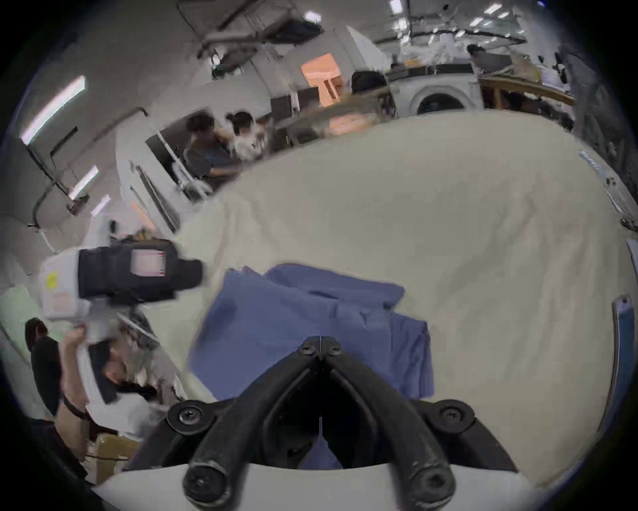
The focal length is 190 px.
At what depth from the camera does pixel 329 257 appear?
252mm

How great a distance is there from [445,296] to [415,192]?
0.187 metres

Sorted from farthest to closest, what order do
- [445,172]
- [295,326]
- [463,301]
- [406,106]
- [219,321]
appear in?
[406,106], [445,172], [219,321], [295,326], [463,301]

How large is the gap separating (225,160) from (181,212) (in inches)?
106.34

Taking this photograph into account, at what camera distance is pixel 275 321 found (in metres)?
0.198

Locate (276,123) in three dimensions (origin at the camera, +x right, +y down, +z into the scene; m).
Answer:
(-0.296, -0.923, 1.090)

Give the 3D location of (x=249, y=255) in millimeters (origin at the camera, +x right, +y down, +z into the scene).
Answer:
(-134, -1, 350)

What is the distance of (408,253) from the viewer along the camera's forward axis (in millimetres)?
199

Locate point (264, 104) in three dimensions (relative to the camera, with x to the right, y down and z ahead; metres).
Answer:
(-1.656, -4.601, 4.405)

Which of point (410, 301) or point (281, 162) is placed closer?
point (410, 301)

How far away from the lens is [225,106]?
362.7 cm

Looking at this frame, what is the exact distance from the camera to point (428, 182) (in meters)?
0.269

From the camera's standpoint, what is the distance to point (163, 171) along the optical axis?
2.762 metres

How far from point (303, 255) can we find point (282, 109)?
134.8 centimetres

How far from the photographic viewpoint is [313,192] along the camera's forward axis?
0.426 metres

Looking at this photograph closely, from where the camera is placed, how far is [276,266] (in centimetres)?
27.5

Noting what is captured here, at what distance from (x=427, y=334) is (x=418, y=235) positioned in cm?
12.2

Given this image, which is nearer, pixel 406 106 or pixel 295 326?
pixel 295 326

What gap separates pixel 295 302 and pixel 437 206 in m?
0.227

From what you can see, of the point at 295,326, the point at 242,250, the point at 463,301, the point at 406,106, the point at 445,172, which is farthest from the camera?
the point at 406,106

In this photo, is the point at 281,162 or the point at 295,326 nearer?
the point at 295,326

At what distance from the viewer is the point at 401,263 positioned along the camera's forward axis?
0.640ft

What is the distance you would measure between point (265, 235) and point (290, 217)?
0.208 feet
